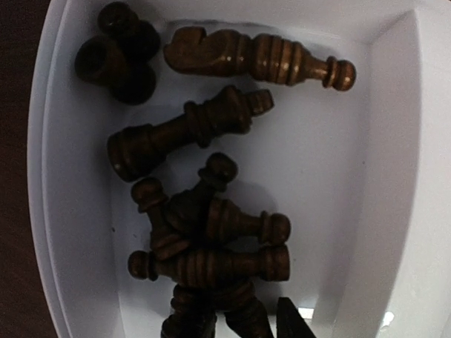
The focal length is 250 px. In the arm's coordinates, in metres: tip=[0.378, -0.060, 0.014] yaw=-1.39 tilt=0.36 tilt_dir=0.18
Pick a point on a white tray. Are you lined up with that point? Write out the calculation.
White tray: pixel (368, 164)
Where the gripper would land: (246, 308)
Gap right in the picture ≈ 0.046 m
Gap up in the picture ≈ 0.059 m
Picture right, in the arm's axes = (cos(yaw), sin(yaw)) = (cos(-1.39), sin(-1.39)) = (0.180, -0.984)
Picture up, in the arm's axes = (-sin(yaw), cos(yaw)) = (0.984, 0.180)
Move = gap right · picture right + gap up · picture up = 0.046 · (0.180, -0.984) + 0.059 · (0.984, 0.180) = (0.066, -0.035) m
New position = tip + move = (0.378, -0.060) + (0.066, -0.035) = (0.444, -0.095) m
Distance to move = √(0.066² + (-0.035)²) = 0.075 m
Lined up (within 0.02 m)? 0.075 ≥ 0.02, so no
